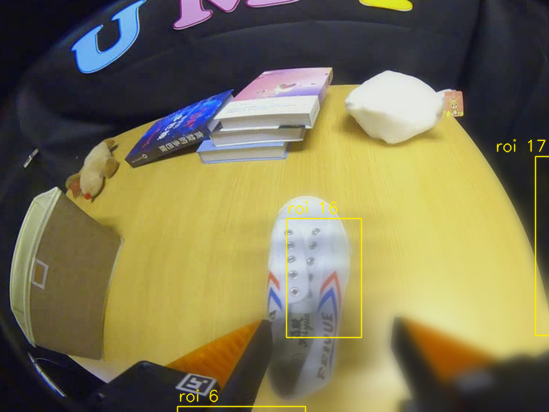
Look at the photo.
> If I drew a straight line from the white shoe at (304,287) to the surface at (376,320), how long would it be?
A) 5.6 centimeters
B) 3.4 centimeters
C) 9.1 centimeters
C
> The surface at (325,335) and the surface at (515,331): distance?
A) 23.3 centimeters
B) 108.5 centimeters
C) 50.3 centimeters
A
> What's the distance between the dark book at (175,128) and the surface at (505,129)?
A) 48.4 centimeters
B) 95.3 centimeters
B
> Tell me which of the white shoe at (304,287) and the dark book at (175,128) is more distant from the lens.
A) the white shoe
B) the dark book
B
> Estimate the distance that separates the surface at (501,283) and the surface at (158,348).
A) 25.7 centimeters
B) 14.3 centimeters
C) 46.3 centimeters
C
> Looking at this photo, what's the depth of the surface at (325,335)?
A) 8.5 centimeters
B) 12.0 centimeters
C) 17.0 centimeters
C
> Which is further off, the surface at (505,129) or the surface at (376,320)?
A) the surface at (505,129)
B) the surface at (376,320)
A
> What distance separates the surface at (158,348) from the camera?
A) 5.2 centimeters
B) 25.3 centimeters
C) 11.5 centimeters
B
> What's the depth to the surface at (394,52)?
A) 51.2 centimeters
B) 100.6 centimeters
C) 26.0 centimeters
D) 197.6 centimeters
A
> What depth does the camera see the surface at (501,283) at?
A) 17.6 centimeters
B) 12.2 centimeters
A
